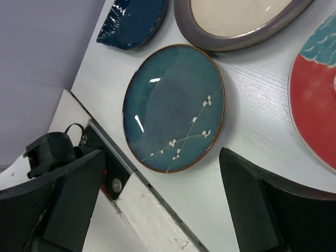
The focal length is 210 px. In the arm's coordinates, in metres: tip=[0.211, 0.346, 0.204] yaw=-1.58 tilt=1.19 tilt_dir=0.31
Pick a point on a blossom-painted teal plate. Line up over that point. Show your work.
Blossom-painted teal plate: pixel (173, 108)
Spot straight below the gripper: (245, 160)
Gap right in the picture ≈ -0.113 m
Gap up in the picture ≈ 0.097 m
Picture right, in the arm's axes = (cos(yaw), sin(yaw)) = (cos(-1.58), sin(-1.58)) = (-0.009, -1.000)
Picture up, in the arm's axes = (-sin(yaw), cos(yaw)) = (1.000, -0.009)
Move = gap right * picture right + gap up * picture up = -0.113 * (-0.009, -1.000) + 0.097 * (1.000, -0.009) = (0.098, 0.112) m
Target = tip + move = (0.211, 0.346) + (0.098, 0.112) = (0.309, 0.458) m
Distance to move = sqrt(0.098^2 + 0.112^2) = 0.149 m
Lined up before moving (within 0.02 m)? 0.149 >= 0.02, so no
